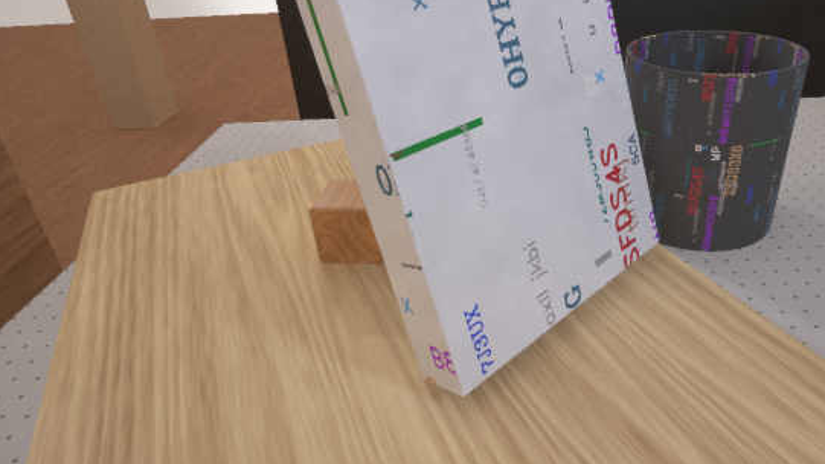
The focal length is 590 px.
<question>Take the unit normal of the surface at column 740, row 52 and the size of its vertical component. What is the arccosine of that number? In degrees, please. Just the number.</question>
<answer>89</answer>
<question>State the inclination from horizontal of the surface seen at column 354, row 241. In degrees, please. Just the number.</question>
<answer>90</answer>
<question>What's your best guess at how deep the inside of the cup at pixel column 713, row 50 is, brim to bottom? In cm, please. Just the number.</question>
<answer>10.3</answer>
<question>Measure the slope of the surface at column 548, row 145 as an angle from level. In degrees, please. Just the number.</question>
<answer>72</answer>
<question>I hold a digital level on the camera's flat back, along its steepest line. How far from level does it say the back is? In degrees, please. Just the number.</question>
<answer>59</answer>
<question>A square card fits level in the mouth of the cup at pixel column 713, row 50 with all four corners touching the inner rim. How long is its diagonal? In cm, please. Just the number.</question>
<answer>9.2</answer>
